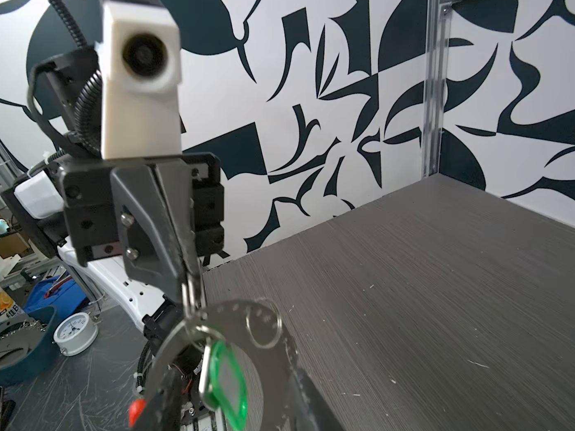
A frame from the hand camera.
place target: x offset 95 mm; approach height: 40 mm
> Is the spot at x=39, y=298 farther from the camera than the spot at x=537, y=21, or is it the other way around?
the spot at x=39, y=298
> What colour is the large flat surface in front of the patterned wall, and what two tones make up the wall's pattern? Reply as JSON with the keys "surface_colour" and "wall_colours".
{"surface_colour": "grey", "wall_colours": ["white", "dark teal"]}
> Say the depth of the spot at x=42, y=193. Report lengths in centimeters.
~33.9 centimeters
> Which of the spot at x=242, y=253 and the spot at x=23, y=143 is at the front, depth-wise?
the spot at x=23, y=143
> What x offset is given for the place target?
The x offset given for the place target is 95 mm.
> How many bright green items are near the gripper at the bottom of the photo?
Just one
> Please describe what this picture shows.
A robot arm with a white and grey gripper is beside a grey surface, with a bright green item near the bottom and a wall of bold dark and white shapes behind.
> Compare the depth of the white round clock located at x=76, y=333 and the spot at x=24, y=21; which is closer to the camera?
the spot at x=24, y=21
